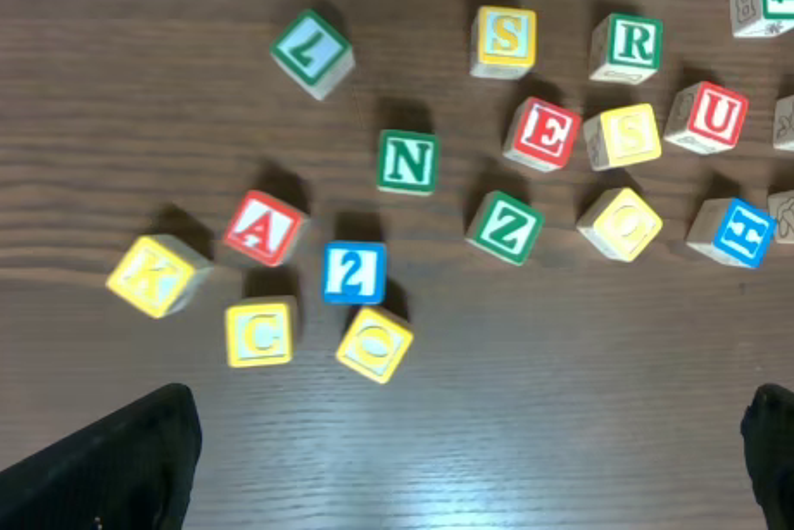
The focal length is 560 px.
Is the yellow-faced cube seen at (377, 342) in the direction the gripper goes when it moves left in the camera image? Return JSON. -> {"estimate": "yes"}
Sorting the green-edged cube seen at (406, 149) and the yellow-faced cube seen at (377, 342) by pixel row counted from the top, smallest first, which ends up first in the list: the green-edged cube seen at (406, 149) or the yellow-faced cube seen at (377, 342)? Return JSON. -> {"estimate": "the green-edged cube"}
